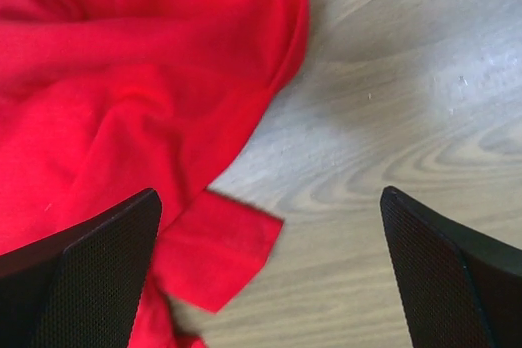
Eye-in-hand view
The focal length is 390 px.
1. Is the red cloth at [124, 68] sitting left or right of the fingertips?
Left
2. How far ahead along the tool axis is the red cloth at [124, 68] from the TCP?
0.069 m
